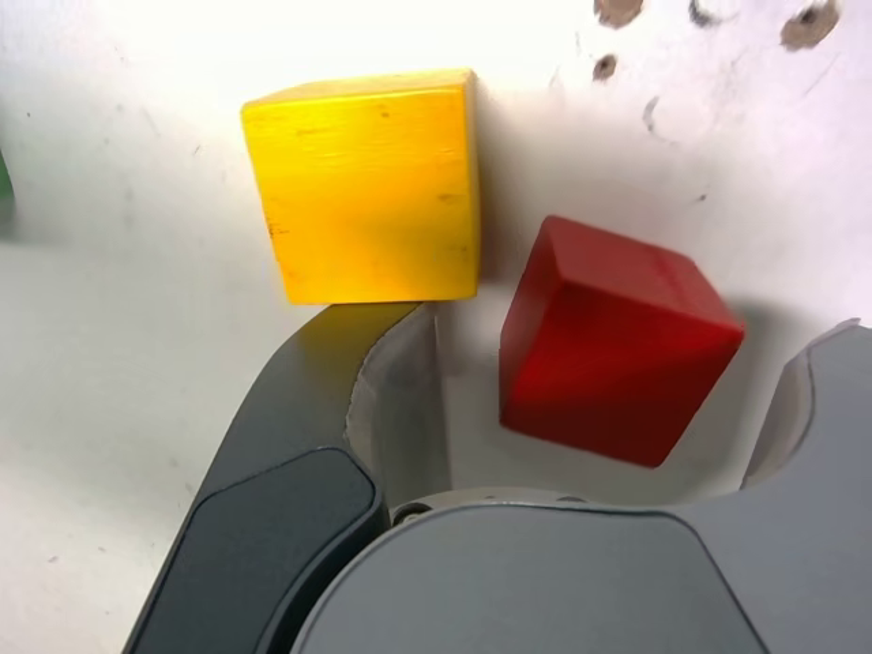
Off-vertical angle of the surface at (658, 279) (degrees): 1
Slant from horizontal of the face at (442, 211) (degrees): 2
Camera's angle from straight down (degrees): 30
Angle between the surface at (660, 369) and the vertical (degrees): 89
